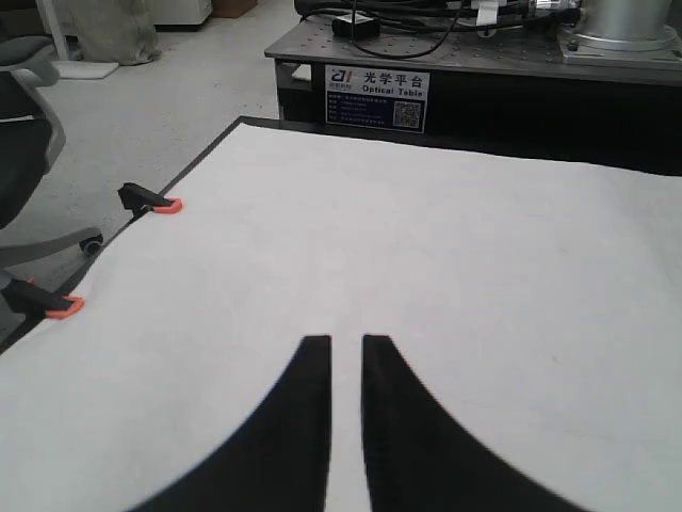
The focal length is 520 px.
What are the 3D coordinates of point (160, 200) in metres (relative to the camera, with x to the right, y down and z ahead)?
(-0.150, -0.028, 0.437)

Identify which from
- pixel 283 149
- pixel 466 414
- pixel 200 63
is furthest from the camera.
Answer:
pixel 200 63

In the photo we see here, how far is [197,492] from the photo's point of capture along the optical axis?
0.063 meters

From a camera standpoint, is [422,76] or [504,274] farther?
[422,76]

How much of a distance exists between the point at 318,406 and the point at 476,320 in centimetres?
25.3

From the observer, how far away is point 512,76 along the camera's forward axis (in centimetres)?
54.7

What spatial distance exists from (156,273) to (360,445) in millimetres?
189

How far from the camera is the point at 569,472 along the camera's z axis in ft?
0.799

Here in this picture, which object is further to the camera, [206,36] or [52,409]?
[206,36]

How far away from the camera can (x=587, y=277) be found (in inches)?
13.97

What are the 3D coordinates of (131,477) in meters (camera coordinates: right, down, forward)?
(-0.096, 0.112, 0.243)

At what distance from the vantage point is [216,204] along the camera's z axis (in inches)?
17.11

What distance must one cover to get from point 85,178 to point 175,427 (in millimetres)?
1600

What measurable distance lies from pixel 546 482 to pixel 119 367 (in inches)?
8.89

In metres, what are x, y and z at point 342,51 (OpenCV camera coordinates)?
(0.001, -0.218, 0.634)

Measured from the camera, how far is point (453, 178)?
46.6cm

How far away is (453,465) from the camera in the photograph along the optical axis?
69mm

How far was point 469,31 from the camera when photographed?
66.3 centimetres

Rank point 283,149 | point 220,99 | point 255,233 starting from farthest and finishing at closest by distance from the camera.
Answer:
point 220,99 → point 283,149 → point 255,233

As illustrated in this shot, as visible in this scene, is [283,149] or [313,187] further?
[283,149]

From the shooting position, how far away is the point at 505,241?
388 mm

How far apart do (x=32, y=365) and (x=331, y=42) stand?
1.693 feet

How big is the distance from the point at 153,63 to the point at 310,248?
8.265ft
